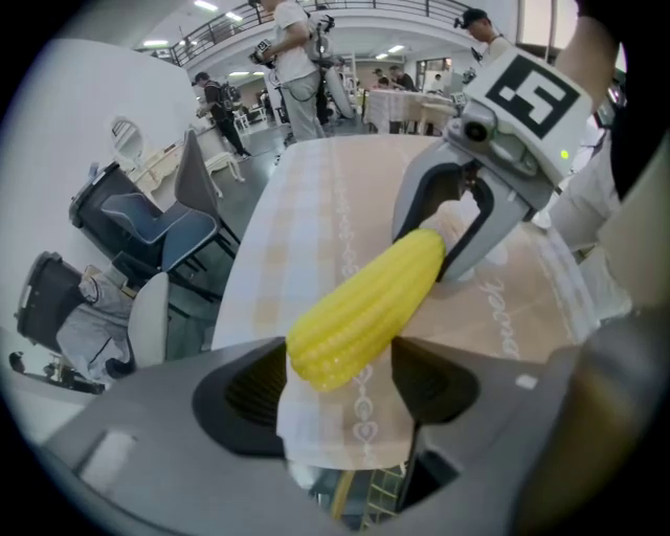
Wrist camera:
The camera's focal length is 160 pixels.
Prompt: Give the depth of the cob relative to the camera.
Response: 0.090 metres

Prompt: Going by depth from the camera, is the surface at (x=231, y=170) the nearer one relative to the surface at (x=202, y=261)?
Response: No

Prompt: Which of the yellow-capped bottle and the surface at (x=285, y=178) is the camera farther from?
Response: I don't see a yellow-capped bottle.

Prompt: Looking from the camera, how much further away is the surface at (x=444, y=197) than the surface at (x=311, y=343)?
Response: 0.071 metres

